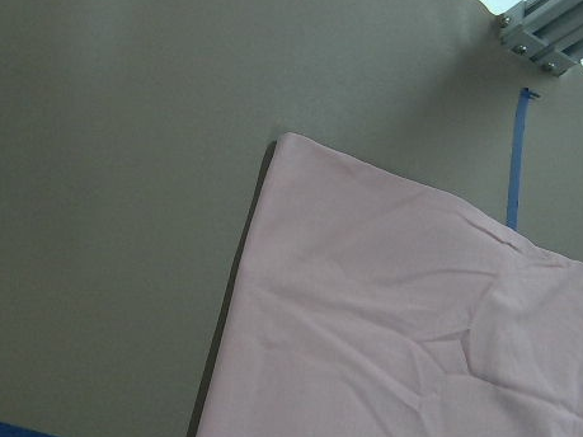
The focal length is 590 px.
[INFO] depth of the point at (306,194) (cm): 37.2
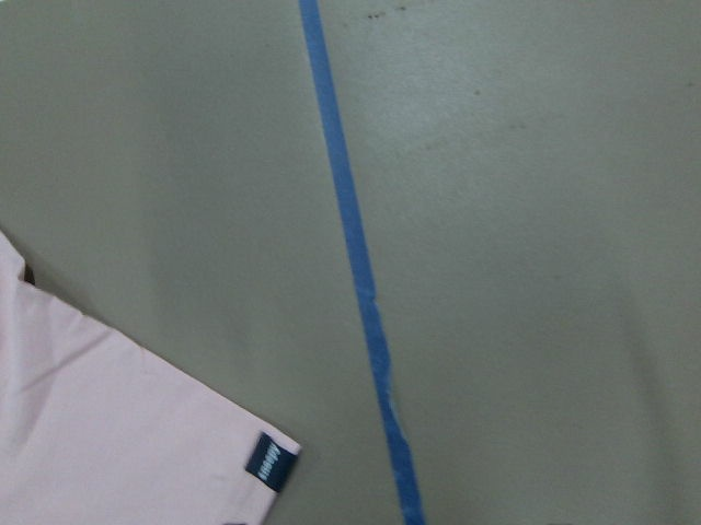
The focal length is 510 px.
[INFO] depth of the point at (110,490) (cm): 25.2
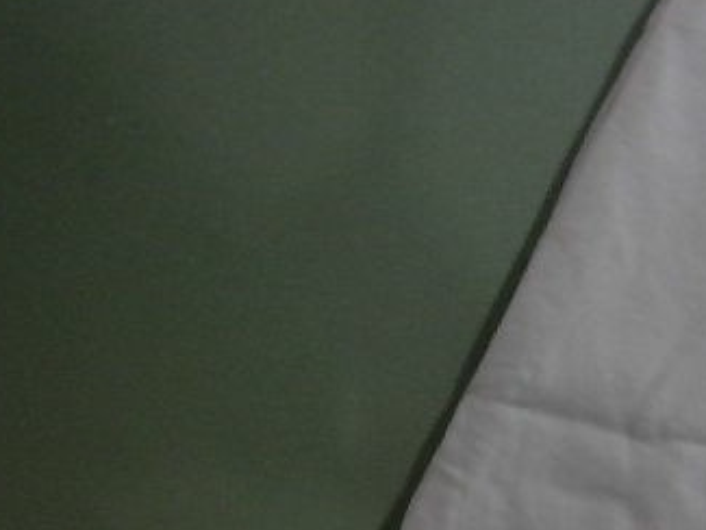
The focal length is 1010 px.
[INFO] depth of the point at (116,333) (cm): 19.1
